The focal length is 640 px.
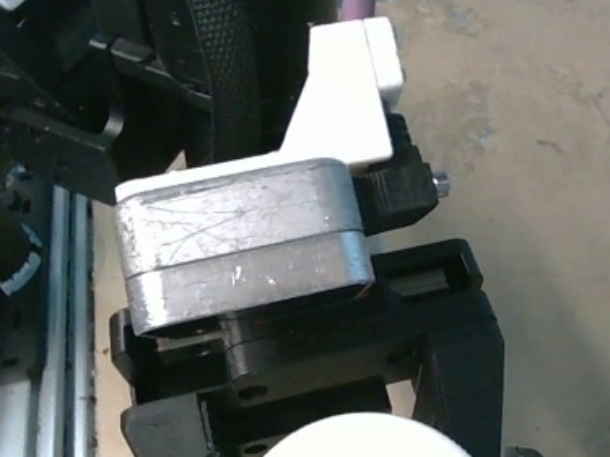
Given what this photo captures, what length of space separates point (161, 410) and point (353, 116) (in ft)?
0.27

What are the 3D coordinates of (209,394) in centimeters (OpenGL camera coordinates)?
(-2.4, -4.2, -16.1)

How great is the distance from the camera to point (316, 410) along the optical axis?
0.612 ft

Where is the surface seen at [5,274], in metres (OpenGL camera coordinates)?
(-0.209, -0.033, -0.465)

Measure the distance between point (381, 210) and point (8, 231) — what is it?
0.41 metres

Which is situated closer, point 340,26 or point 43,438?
point 340,26

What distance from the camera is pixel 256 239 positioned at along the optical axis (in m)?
0.10

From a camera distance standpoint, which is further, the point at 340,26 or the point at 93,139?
the point at 93,139

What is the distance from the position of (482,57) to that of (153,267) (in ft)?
1.79

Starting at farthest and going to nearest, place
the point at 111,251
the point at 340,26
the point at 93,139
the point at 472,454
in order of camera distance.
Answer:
the point at 111,251 → the point at 93,139 → the point at 472,454 → the point at 340,26

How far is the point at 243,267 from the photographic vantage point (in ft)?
0.34

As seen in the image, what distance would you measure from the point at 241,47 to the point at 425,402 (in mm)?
105

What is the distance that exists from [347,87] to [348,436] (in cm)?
6.6

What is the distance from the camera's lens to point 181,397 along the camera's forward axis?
15.3 centimetres

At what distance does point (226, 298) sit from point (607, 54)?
576 millimetres

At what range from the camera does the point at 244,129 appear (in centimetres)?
18.1

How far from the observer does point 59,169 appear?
0.794 ft

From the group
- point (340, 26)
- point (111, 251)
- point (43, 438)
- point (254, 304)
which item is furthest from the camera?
point (111, 251)

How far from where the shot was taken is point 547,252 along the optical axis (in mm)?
439

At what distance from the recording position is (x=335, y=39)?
12.5 cm

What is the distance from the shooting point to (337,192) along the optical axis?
10.8cm

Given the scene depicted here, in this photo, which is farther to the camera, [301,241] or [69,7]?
[69,7]

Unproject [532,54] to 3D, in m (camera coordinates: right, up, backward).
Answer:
(0.211, 0.161, -0.583)
